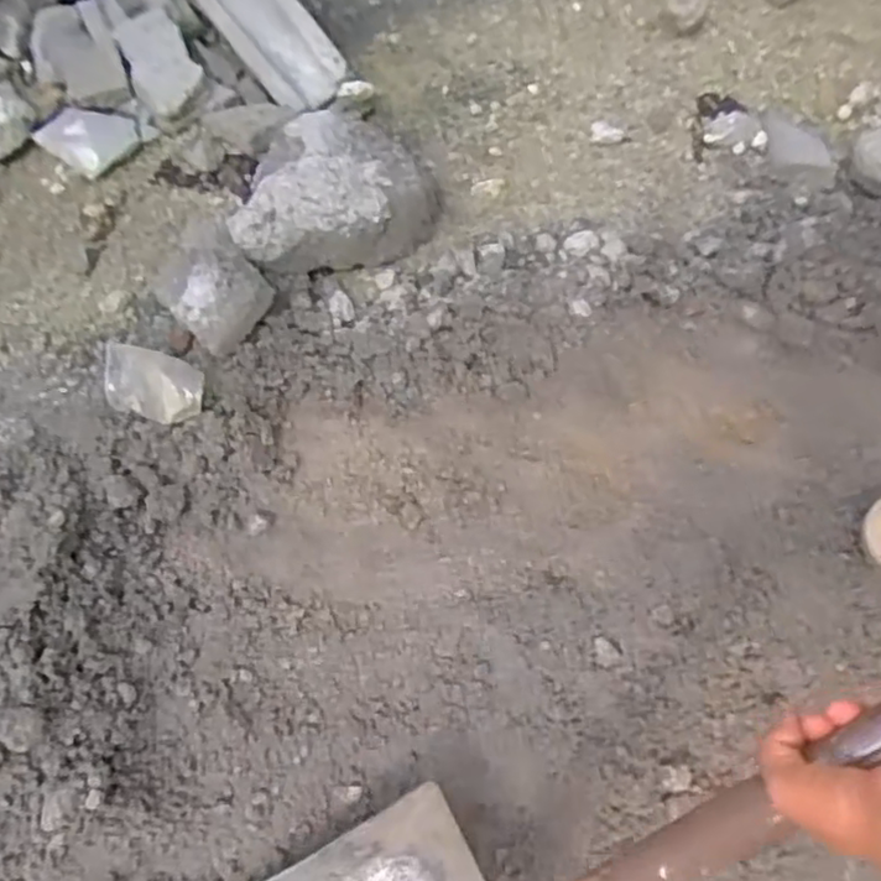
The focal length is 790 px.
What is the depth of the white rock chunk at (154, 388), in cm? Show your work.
Edges: (104, 373), (203, 398)
Actual span ≈ 9.7 cm
Apparent span = √((203 - 104)² + (398 - 373)²) = 102 px
Depth = focal length · actual span / apparent span = 790 · 9.7 / 102 = 75.1 cm
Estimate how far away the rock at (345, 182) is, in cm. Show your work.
Edges: (226, 221), (436, 221)
Actual span ≈ 22.6 cm
Apparent span = 436 - 226 = 210 px
Depth = focal length · actual span / apparent span = 790 · 22.6 / 210 = 85.0 cm
